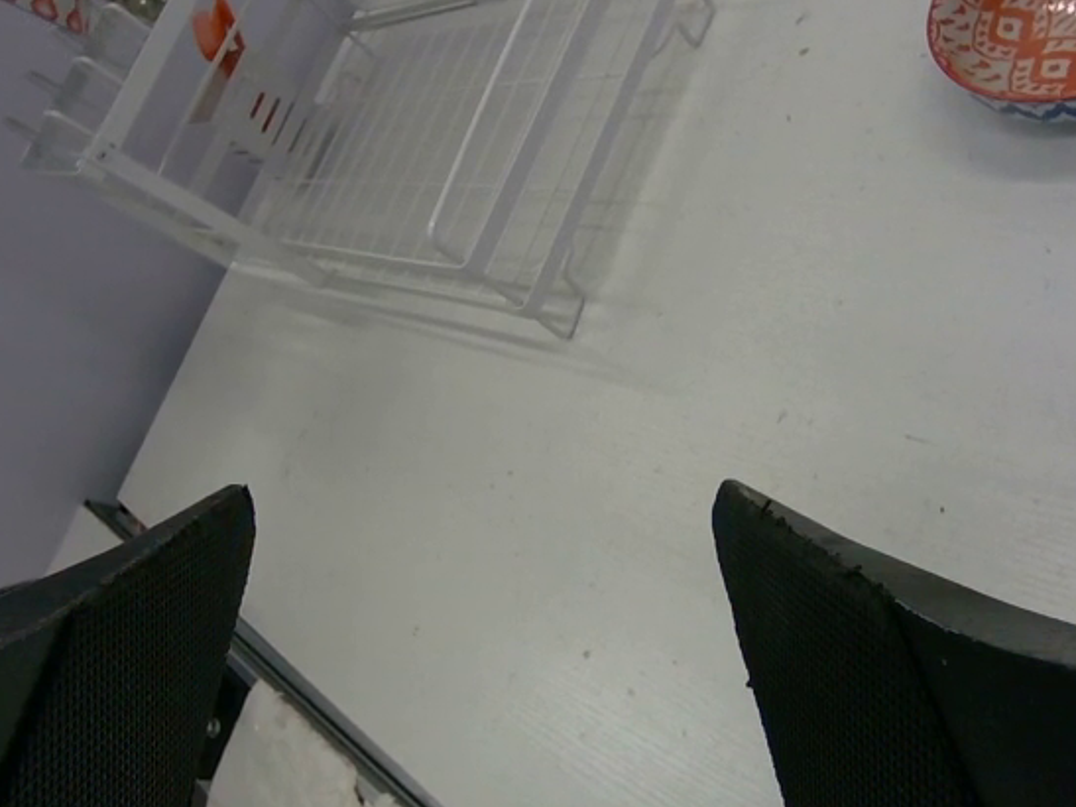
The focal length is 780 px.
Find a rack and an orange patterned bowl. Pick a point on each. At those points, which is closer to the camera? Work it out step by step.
Rack: at (400, 123), depth ≈ 71.4 cm
Orange patterned bowl: at (1016, 28), depth ≈ 36.8 cm
Depths: 36.8 < 71.4
Closer: orange patterned bowl
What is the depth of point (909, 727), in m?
0.080
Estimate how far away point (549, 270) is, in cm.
46.2
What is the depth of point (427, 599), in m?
0.491
